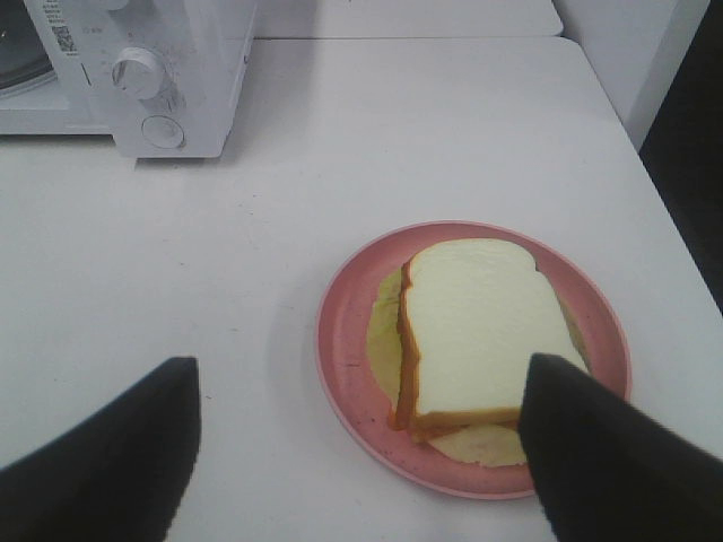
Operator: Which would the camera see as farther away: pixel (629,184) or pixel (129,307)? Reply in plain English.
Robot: Of pixel (629,184) and pixel (129,307), the one with the larger depth is pixel (629,184).
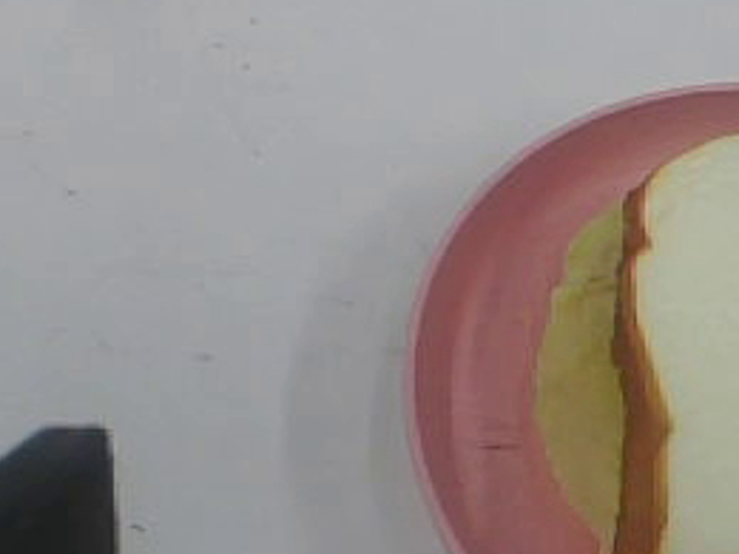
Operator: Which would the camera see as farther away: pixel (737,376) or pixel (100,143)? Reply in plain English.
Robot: Of pixel (737,376) and pixel (100,143), the one with the larger depth is pixel (100,143).
